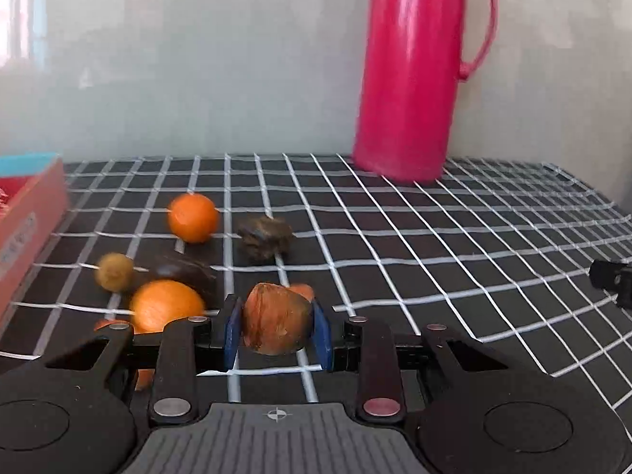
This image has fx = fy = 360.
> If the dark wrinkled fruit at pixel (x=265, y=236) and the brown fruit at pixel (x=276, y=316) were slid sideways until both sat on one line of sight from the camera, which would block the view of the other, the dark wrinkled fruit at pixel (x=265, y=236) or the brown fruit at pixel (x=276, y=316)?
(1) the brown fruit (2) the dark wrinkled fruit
1
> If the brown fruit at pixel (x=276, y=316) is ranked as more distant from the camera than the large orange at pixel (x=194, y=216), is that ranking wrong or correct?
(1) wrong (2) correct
1
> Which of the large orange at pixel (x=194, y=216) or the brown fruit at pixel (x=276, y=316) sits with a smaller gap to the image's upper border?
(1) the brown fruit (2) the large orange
2
